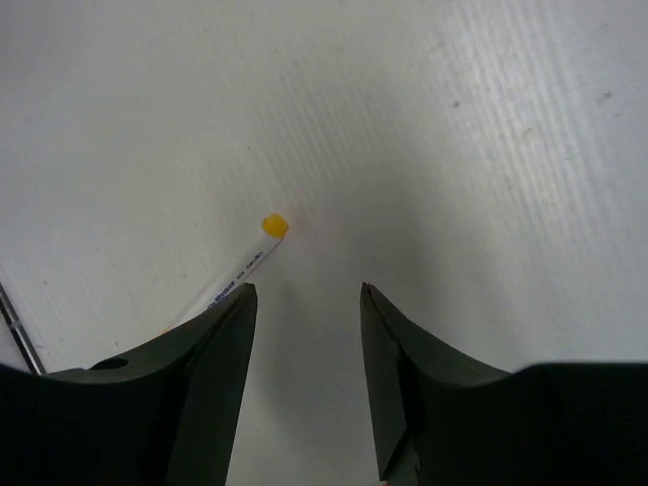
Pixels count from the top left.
- Give the depth of the surface at x=80, y=337 relative to the camera. Report lengths in centimetres.
- 25.0 cm
- Give the depth of the surface at x=114, y=51 relative to the camera. Report lengths in centimetres.
- 20.4 cm
- Give the depth of the surface at x=411, y=293 relative to the camera. Report lengths in centimetres.
- 18.5 cm
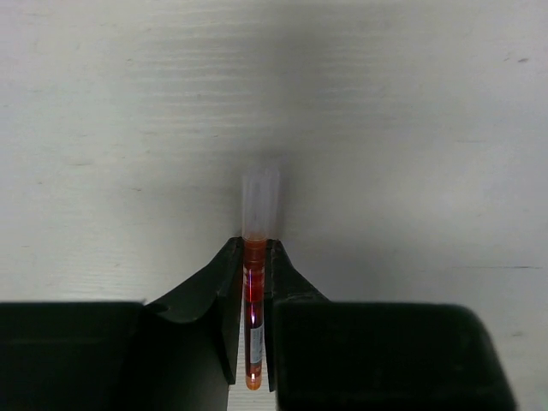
- Give the depth of the surface at x=163, y=179 relative to the camera. Report lengths in centimetres.
- 13.5 cm
- Give the depth of the surface at x=479, y=203 relative to the camera. Report lengths in centimetres.
- 13.5 cm
- Give the depth of the surface at x=93, y=38 relative to the camera. Report lengths in centimetres.
- 10.8 cm
